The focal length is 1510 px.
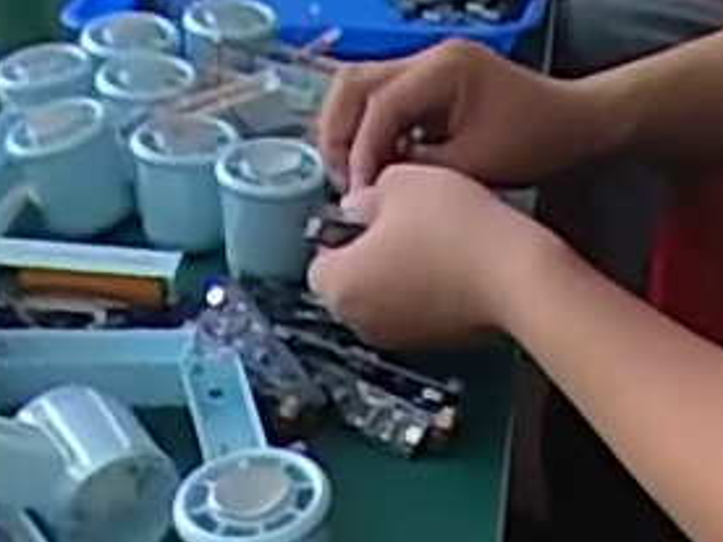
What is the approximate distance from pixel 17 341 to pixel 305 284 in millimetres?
145

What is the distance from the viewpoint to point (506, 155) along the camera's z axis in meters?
0.855

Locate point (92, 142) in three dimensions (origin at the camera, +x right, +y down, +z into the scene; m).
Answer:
(-0.141, -0.067, 0.817)

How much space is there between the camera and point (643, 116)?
0.835 m

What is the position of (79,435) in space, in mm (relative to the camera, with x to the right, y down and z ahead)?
(-111, 66, 610)

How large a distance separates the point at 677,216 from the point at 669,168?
0.068 metres

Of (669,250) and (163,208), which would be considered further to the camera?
(669,250)

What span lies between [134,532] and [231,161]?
22.9 centimetres

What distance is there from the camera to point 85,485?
593 millimetres

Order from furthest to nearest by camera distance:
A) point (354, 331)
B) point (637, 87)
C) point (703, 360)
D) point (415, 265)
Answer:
point (637, 87)
point (354, 331)
point (415, 265)
point (703, 360)

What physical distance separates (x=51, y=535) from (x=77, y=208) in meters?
0.269

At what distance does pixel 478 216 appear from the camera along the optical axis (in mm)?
637

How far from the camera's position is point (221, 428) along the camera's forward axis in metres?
0.661

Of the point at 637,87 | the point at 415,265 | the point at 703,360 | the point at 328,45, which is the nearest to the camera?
the point at 703,360

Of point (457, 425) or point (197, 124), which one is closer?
point (457, 425)

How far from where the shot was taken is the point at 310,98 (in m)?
0.888

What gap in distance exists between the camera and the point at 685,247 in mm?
1002

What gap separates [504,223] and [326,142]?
17.8 centimetres

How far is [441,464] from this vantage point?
0.664m

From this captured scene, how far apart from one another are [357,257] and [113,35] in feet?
1.016

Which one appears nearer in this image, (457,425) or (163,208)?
(457,425)

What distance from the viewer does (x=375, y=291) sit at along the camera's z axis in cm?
65.9

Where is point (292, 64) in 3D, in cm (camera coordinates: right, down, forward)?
(-4.0, -12.1, 89.9)
